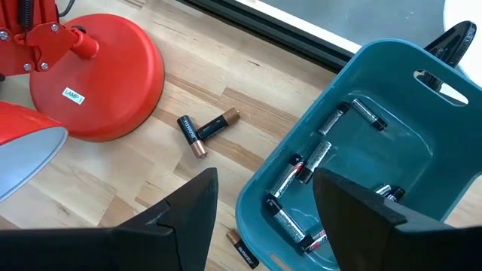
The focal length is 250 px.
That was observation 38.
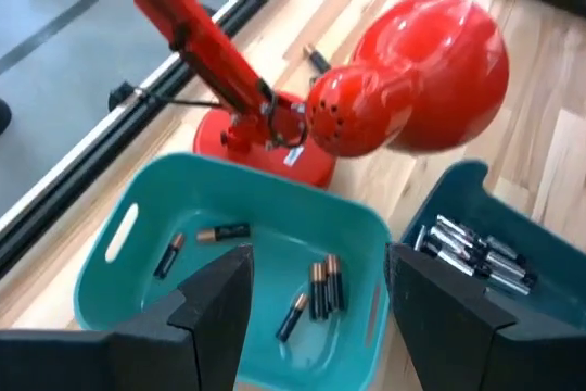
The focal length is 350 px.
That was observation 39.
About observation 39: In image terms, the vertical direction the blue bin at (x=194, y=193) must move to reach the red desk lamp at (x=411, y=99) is up.
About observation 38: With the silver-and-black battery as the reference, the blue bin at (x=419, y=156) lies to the right in the picture.
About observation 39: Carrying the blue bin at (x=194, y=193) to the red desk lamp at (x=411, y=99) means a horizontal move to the right in the frame.
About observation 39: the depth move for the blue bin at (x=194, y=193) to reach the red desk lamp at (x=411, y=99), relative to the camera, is closer
